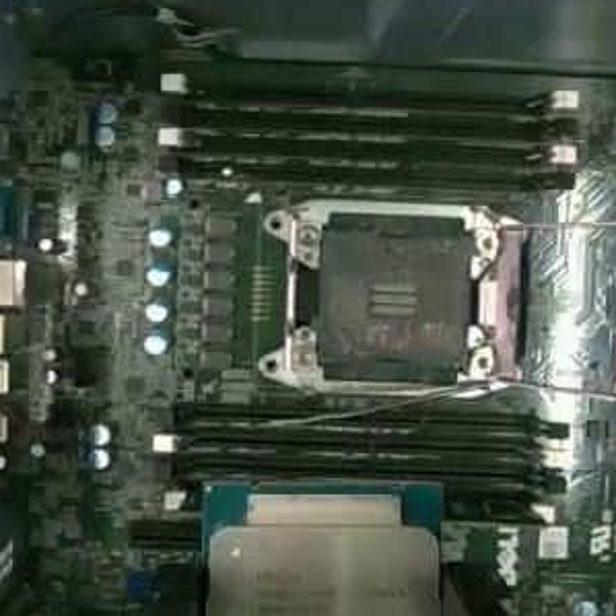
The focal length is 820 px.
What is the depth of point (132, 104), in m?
0.323
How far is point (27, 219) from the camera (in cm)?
32.2
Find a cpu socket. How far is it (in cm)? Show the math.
Location: (402, 291)
Edge pixels: (287, 295), (515, 301)
Apparent span = sqrt((515 - 287)**2 + (301 - 295)**2) = 228 px
True span ~ 9.0 cm
Distance = focal length * true span / apparent span = 820 * 9.0 / 228 = 32.4 cm
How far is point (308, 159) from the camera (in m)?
0.322
